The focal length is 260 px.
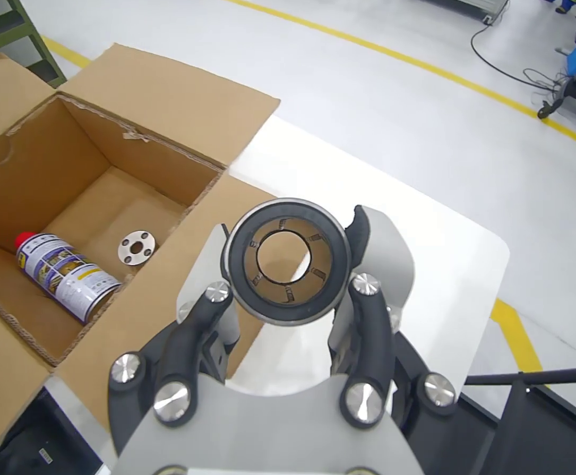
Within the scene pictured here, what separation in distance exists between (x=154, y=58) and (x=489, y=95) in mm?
2218

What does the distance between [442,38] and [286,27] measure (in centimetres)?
133.4

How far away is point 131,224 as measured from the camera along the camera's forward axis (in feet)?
1.337

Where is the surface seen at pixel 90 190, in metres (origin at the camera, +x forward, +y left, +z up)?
(0.432, 0.359, 0.084)

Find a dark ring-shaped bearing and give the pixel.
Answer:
[288,261]

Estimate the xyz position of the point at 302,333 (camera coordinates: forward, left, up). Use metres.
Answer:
(0.358, -0.017, -0.134)

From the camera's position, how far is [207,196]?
0.254 metres

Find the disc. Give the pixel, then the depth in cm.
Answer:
(135,247), 37.2 cm

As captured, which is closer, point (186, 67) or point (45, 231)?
point (186, 67)

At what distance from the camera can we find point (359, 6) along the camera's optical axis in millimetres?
2212

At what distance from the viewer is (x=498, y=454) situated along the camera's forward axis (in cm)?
46.5

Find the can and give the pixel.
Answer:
(66, 276)

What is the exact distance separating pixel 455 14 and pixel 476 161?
2038 millimetres

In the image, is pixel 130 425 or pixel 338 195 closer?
pixel 130 425

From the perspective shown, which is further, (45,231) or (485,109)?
(485,109)

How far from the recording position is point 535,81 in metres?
1.818

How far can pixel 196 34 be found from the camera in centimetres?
185.1

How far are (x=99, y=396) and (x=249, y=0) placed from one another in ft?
10.038

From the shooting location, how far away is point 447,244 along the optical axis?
0.420m

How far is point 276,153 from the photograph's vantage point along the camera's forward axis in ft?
1.624
